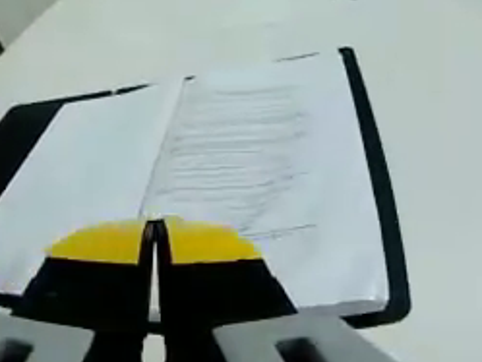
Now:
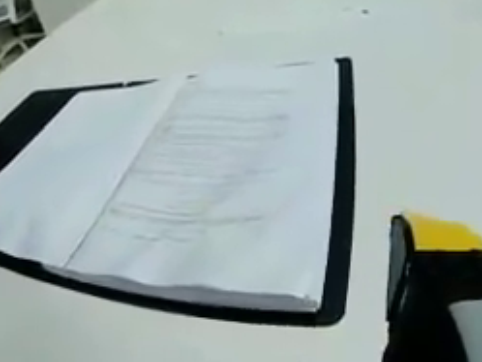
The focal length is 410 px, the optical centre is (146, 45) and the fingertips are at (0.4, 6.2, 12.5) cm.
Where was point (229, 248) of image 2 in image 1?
[286, 262]
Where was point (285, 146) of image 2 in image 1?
[311, 145]
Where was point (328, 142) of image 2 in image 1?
[353, 137]
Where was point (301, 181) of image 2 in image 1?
[338, 181]
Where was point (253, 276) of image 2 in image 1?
[324, 287]
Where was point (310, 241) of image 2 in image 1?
[366, 242]
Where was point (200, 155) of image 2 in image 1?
[223, 165]
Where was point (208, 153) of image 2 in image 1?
[231, 162]
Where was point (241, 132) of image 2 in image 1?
[261, 135]
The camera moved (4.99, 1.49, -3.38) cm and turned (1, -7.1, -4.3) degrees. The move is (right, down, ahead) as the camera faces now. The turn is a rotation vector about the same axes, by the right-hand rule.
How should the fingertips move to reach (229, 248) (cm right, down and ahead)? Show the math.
Same point in image 1: (286, 262)
Lens distortion: too large to triangulate
Estimated depth ~ 24.4 cm
Right of the camera ~ 5.5 cm
Down from the camera ~ 13.5 cm
Offset = (right, down, depth) - fingertips = (5.5, 13.5, 24.4) - (0.4, 6.2, 12.5) = (5.1, 7.3, 11.9) cm
Between the fingers? no
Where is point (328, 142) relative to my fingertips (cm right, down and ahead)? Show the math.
Same point in image 1: (353, 137)
Lens distortion: too large to triangulate
Estimated depth ~ 30.9 cm
Right of the camera ~ 15.1 cm
Down from the camera ~ 8.0 cm
Offset = (right, down, depth) - fingertips = (15.1, 8.0, 30.9) - (0.4, 6.2, 12.5) = (14.7, 1.8, 18.4) cm
Between the fingers? no
